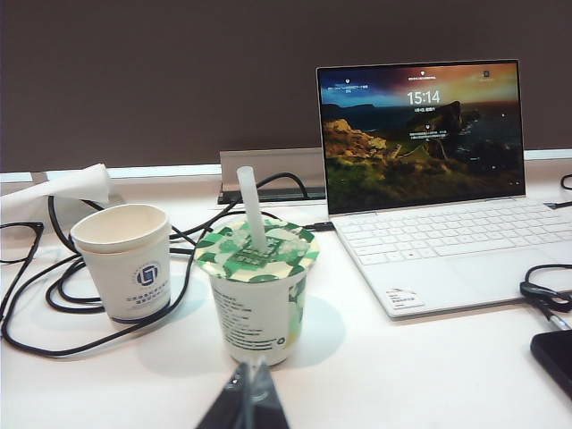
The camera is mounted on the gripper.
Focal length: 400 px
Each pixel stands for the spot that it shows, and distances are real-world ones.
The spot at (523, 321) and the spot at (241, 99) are 51cm apart.
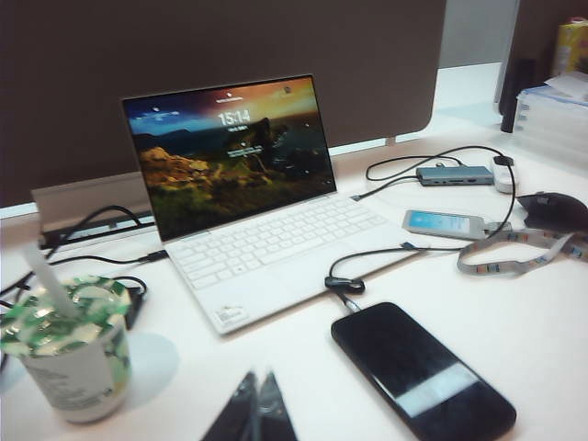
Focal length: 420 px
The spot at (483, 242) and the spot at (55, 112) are 64cm apart.
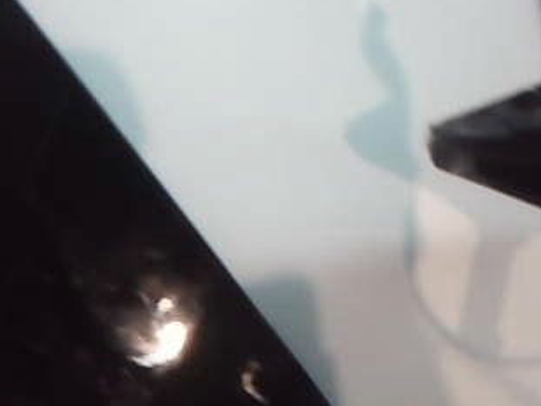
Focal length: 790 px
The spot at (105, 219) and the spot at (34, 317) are 3cm apart.
